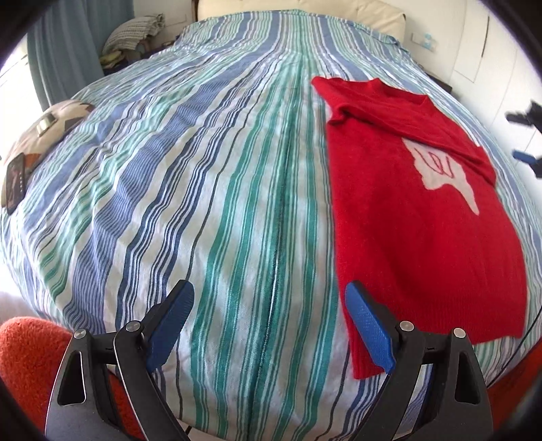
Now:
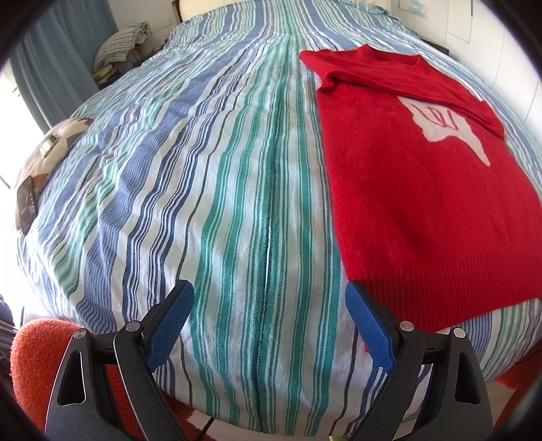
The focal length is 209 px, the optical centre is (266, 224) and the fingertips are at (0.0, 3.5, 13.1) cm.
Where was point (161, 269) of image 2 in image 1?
[162, 288]
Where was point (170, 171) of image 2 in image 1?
[175, 183]
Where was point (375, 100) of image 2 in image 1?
[381, 140]
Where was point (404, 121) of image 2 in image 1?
[406, 166]
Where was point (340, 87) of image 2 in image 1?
[349, 121]
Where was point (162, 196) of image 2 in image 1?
[165, 209]
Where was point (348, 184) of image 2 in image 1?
[352, 226]
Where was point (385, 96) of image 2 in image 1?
[391, 137]
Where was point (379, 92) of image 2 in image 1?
[385, 132]
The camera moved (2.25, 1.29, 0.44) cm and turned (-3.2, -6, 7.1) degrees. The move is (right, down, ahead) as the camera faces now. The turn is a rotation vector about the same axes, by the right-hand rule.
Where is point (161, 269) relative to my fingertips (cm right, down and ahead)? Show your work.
Match in image 1: (162, 288)
Lens distortion: large, but it has little effect on this depth
With the camera's turn undone = (162, 288) rotated by (3.2, 6, -7.1) degrees = (197, 283)
Disparity in x = 197 - 161 = 36 px
Pixels from centre = 197 - 266 = -69 px
Depth = (focal length * move right - pixels from centre * move ahead) / disparity = (209 * 2.25 - (-69) * 0.44) / 36 = (470.25 - (-30.36)) / 36 = 500.61 / 36 = 13.9 cm
Right of the camera: about -7.9 cm
Down from the camera: about 3.4 cm
From the fingertips = (right, down, depth) - fingertips = (-7.9, 3.4, 13.9) - (0.0, 3.5, 13.1) = (-7.9, -0.1, 0.8) cm
Would closing now pinch that exact spot? no
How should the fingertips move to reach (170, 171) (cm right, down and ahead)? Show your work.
Match in image 1: (175, 183)
Lens distortion: too large to triangulate
Estimated depth: about 18.6 cm
Right of the camera: about -9.5 cm
Down from the camera: about -5.2 cm
From the fingertips = (right, down, depth) - fingertips = (-9.5, -5.2, 18.6) - (0.0, 3.5, 13.1) = (-9.5, -8.7, 5.5) cm
Would closing now pinch that exact spot? no
